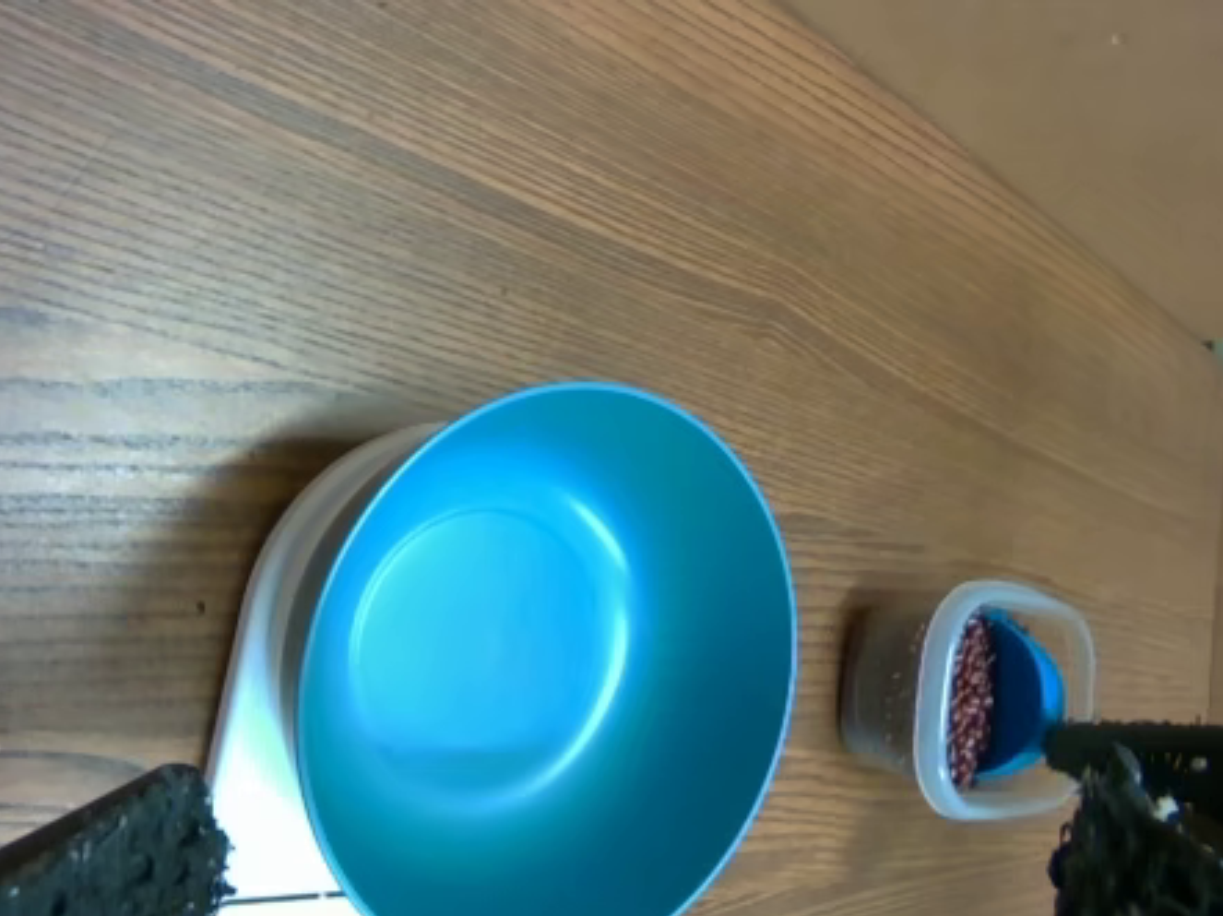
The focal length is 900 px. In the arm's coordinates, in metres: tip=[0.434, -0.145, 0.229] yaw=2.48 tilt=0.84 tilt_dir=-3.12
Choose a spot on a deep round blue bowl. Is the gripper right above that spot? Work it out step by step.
Deep round blue bowl: pixel (543, 704)
Where the gripper would land: (148, 625)
Error right in the image: about 0.116 m
Error up in the image: about -0.030 m
Image right, in the arm's axes = (cos(yaw), sin(yaw)) = (cos(2.48), sin(2.48)) = (-0.789, 0.614)
Image up, in the arm's axes = (-sin(yaw), cos(yaw)) = (-0.614, -0.789)
Move = error right * image right + error up * image up = 0.116 * (-0.789, 0.614) + (-0.030) * (-0.614, -0.789) = (-0.073, 0.095) m
Goal = tip + move = (0.434, -0.145) + (-0.073, 0.095) = (0.361, -0.050) m
Distance to move = sqrt((-0.073)^2 + 0.095^2) = 0.120 m
Lined up (within 0.02 m)? 0.120 >= 0.02, so no
